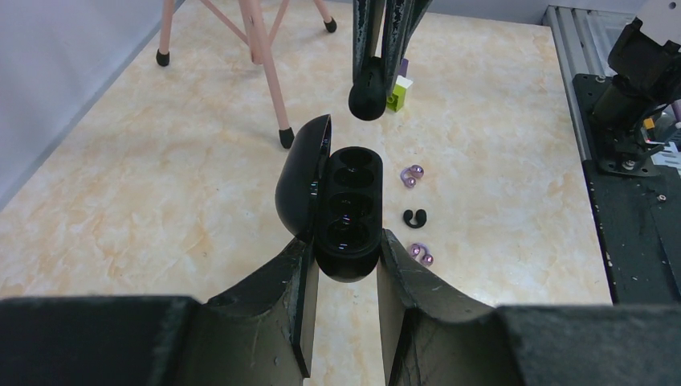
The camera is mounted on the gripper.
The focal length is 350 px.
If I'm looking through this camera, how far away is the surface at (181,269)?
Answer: 376 mm.
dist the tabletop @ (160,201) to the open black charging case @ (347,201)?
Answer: 371 mm.
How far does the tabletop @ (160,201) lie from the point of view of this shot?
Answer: 424 mm.
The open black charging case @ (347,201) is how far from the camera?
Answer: 132 mm.
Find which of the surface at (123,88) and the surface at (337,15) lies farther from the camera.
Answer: The surface at (337,15).
